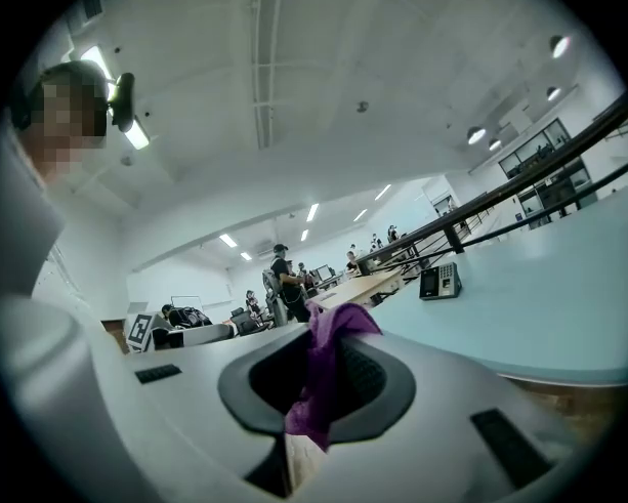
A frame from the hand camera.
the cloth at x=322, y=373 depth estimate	9 centimeters.
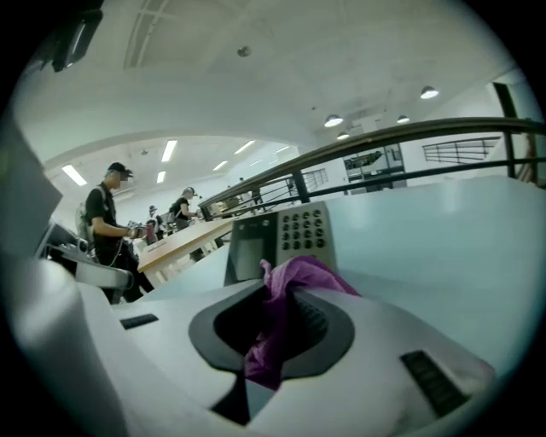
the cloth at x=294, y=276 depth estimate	9 centimeters.
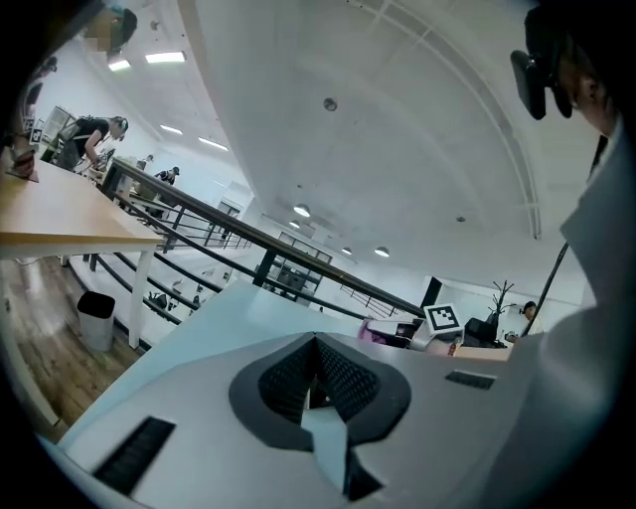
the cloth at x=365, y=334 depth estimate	31 centimeters.
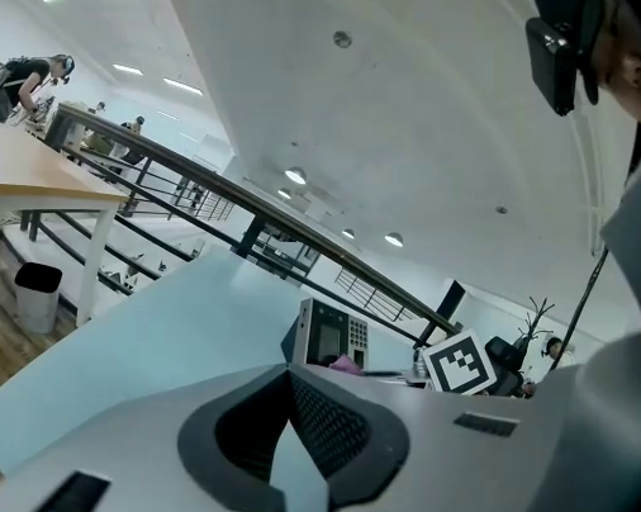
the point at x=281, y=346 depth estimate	32 centimeters.
